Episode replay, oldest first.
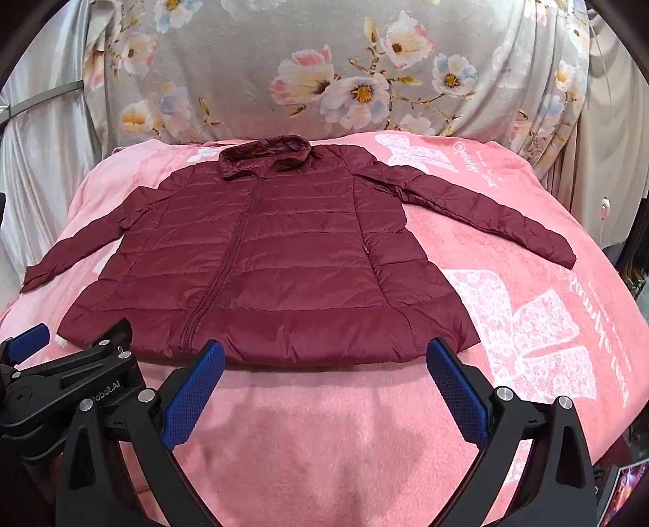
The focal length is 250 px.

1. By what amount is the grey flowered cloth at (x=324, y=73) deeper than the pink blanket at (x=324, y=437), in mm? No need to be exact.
361
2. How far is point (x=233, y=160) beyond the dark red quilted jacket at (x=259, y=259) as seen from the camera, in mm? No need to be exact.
274
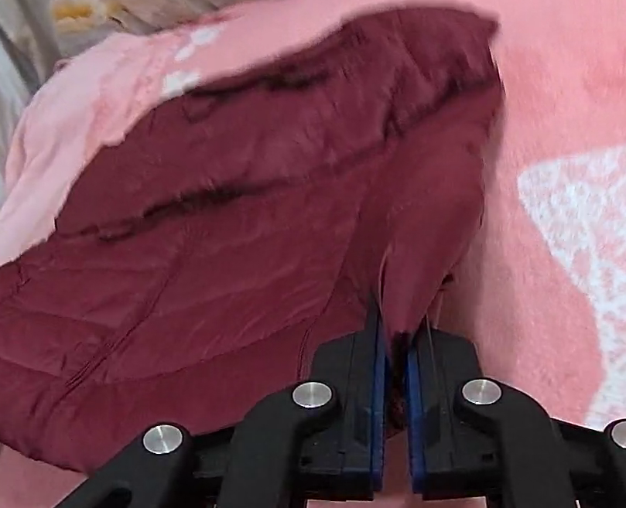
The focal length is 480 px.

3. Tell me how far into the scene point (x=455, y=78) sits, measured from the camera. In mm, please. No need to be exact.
344
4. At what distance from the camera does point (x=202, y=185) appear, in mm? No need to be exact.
375
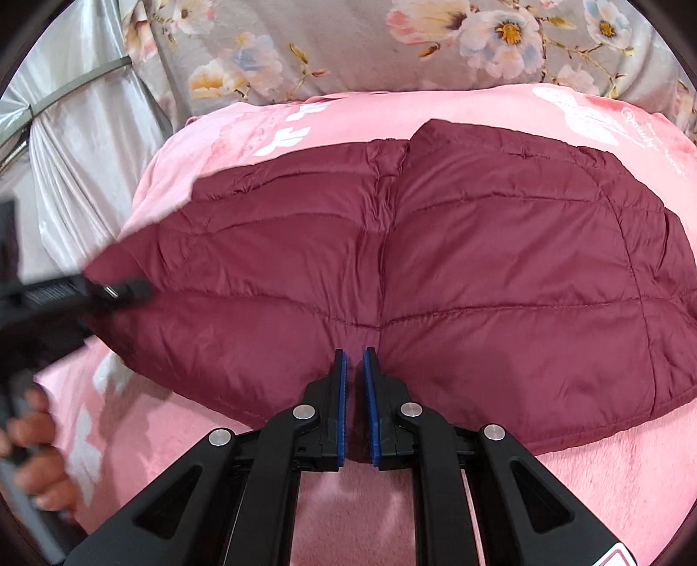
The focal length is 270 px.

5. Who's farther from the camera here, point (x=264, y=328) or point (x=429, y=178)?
point (x=429, y=178)
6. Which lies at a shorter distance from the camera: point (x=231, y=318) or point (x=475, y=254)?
point (x=475, y=254)
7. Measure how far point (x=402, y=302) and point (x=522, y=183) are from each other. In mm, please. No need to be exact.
116
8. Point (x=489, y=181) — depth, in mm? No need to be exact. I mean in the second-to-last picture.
307
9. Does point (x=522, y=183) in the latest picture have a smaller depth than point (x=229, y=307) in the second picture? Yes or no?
Yes.
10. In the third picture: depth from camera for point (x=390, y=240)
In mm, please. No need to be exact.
162
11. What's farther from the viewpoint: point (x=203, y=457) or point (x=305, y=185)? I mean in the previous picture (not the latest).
point (x=305, y=185)
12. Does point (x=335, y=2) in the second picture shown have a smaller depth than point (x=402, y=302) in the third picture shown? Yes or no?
No.
